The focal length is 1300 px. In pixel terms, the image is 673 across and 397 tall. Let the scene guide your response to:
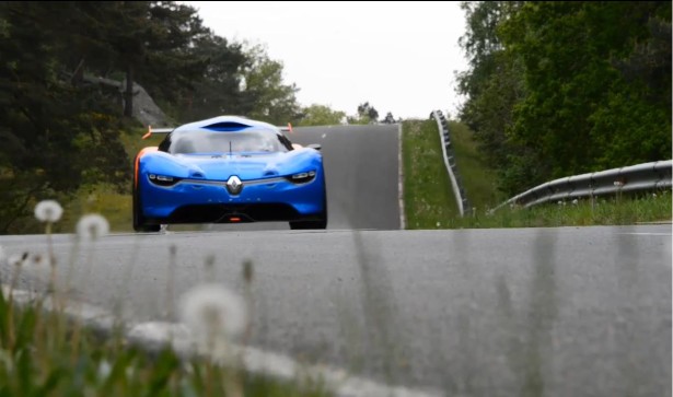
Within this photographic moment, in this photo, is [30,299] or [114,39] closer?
[30,299]

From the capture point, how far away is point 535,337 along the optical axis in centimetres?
372

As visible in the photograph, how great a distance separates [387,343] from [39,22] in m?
36.6

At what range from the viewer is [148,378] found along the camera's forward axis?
3.29 metres

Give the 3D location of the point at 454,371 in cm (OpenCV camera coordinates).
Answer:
(32, 47, 354)

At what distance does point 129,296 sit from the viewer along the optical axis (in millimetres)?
4871

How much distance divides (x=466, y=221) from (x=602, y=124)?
2194 cm

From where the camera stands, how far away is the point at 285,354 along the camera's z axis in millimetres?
3795

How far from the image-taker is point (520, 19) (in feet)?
146

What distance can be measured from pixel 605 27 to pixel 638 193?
24111 millimetres

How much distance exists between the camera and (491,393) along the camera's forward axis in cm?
333

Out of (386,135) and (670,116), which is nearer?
(670,116)

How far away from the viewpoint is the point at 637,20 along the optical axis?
39875 millimetres

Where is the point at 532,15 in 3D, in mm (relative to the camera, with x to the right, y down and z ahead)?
(6361, -5934, 42375)

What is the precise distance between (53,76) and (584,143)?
16686 millimetres

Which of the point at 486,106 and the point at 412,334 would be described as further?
the point at 486,106

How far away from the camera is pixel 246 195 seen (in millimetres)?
13391

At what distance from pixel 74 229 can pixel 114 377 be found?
0.57 m

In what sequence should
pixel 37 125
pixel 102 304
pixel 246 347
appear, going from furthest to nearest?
1. pixel 37 125
2. pixel 102 304
3. pixel 246 347

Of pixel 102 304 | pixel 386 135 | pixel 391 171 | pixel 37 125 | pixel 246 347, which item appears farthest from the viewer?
pixel 386 135

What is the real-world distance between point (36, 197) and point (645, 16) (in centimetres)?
1939

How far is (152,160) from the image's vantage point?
13.9 meters

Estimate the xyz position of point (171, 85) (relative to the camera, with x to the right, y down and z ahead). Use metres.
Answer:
(-6.73, -4.59, 53.12)
